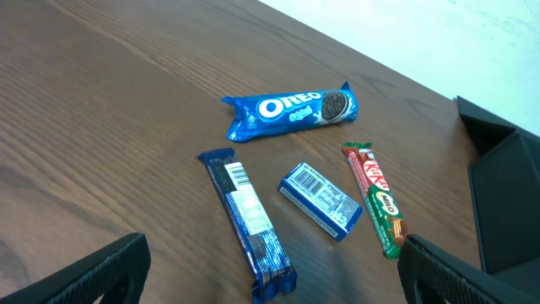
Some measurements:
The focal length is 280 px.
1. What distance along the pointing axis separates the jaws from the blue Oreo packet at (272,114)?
Looks like 214 mm.
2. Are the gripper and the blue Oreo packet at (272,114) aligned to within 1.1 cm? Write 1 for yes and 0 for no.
0
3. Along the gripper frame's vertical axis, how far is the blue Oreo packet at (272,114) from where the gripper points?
Go 22 mm down.
